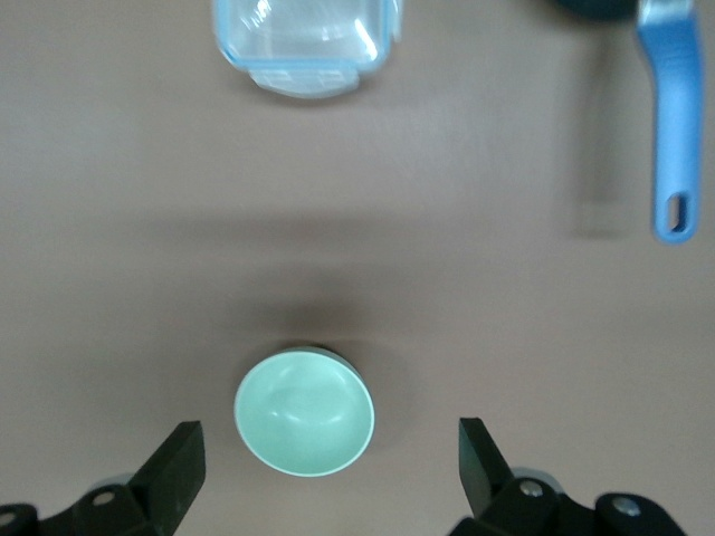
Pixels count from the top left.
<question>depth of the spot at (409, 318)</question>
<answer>I'd say 43.7 centimetres.</answer>
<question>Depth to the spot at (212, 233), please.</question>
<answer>I'd estimate 42.6 centimetres.</answer>
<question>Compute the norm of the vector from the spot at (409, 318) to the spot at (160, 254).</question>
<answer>Around 25.9 centimetres.</answer>
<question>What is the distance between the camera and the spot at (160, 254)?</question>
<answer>The depth is 43.3 centimetres.</answer>
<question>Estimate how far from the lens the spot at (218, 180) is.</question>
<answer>Close to 41.3 centimetres.</answer>
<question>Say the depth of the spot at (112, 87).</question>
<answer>Close to 39.9 centimetres.</answer>
